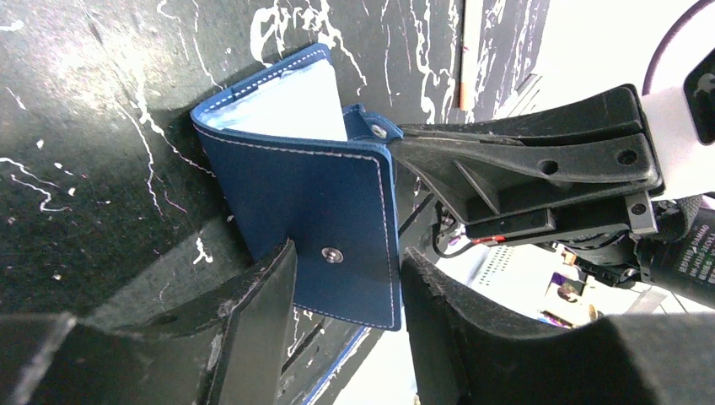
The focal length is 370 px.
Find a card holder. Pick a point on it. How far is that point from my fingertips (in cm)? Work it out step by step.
Where the fingertips would meet: at (345, 249), depth ≈ 14.9 cm
Card holder: at (298, 153), depth ≈ 11.7 cm
Forward = object depth − fingertip depth = 11.7 − 14.9 = -3.2 cm
Right of the fingertips ≈ -1.4 cm
Down from the fingertips ≈ -3.4 cm
Straight-line distance = √(forward² + right² + down²) = √((-3.2)² + (-1.4)² + (-3.4)²) = 4.9 cm
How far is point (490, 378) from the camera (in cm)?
5.6
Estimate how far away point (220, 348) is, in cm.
6.8
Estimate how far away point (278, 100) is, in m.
0.158
